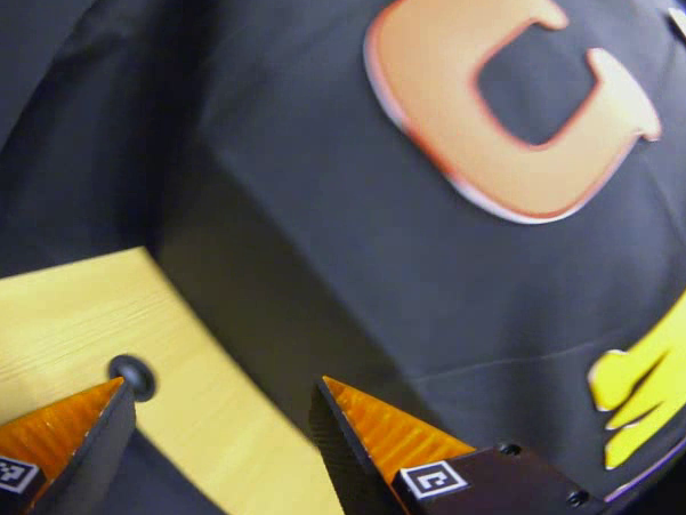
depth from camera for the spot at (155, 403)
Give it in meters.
Around 0.282 m.

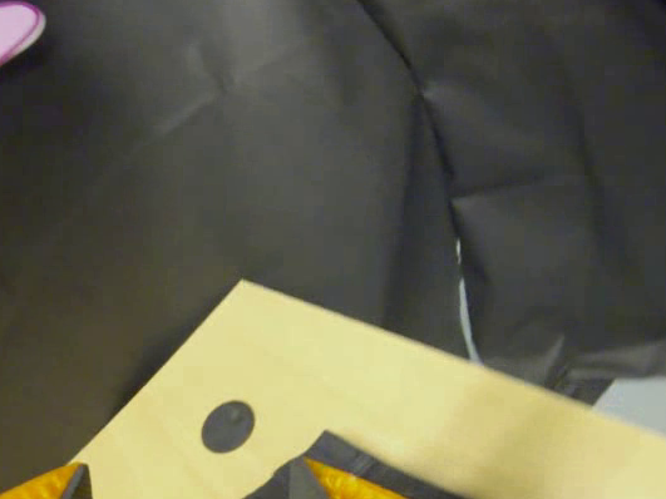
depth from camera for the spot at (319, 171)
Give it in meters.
Around 0.511 m.

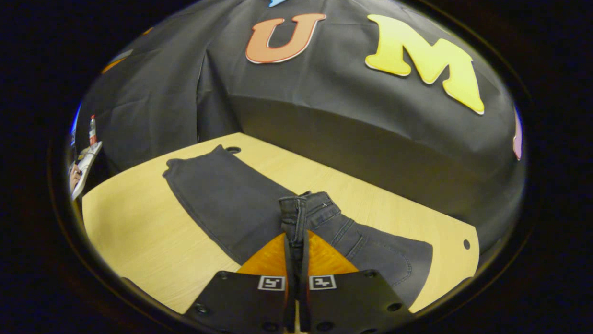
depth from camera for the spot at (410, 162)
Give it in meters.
Around 0.374 m.

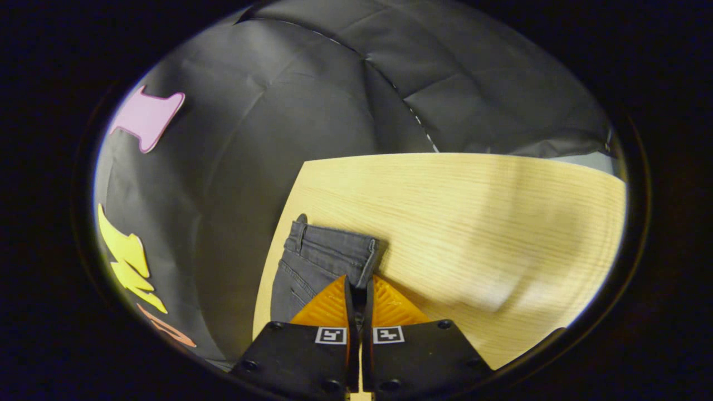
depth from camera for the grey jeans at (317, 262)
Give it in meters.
Around 0.191 m.

